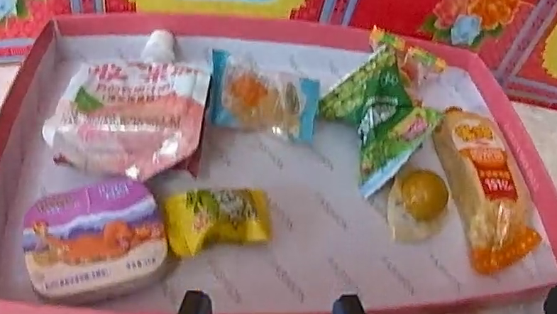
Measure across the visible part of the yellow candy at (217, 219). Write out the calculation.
True size: about 2.3 cm
Edge pixels: (212, 190), (222, 244)
Apparent size = sqrt((222 - 212)^2 + (244 - 190)^2) = 55 px
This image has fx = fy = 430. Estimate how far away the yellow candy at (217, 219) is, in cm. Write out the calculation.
Distance = focal length * true size / apparent size = 430 * 2.3 / 55 = 18.0 cm
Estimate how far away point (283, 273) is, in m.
0.182
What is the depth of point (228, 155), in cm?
21.4
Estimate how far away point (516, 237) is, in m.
0.203
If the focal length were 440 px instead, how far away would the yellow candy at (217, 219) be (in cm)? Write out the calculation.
Distance = focal length * true size / apparent size = 440 * 2.3 / 55 = 18.4 cm
